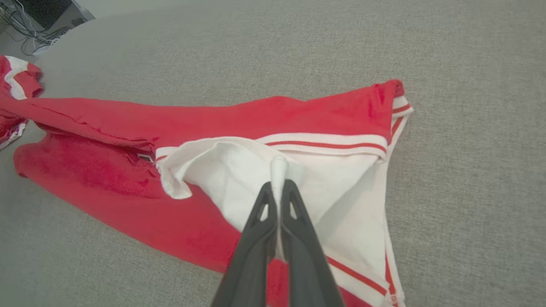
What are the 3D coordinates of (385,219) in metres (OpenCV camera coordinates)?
(0.074, 0.043, 0.159)

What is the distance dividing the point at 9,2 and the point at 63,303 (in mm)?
2063

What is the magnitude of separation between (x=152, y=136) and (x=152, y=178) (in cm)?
3.8

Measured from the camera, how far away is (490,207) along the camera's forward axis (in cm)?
15.2

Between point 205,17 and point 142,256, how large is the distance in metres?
0.335

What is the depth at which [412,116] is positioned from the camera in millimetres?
196

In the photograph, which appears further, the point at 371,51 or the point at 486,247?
the point at 371,51

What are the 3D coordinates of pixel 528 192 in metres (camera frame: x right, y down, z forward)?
(0.165, 0.025, 0.151)

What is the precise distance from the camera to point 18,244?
26.0cm

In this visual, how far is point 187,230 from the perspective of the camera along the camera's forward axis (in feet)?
0.622

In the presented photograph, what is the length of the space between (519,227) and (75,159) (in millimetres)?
379

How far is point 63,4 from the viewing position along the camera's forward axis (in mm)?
1637

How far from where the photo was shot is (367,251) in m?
0.144

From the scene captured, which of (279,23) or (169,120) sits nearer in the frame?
(169,120)

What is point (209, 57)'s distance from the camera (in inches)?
11.97

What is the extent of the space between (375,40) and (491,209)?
0.182m

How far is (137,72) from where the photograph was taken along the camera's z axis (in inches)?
13.15

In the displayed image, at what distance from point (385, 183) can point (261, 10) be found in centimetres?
28.7

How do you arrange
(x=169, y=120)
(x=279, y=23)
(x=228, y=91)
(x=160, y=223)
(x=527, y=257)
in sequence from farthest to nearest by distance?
(x=279, y=23)
(x=228, y=91)
(x=169, y=120)
(x=160, y=223)
(x=527, y=257)

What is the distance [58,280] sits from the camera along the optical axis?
222 millimetres

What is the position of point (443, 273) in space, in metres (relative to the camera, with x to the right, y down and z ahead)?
(0.104, 0.073, 0.143)

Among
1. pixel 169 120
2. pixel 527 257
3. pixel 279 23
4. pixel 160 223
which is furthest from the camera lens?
pixel 279 23
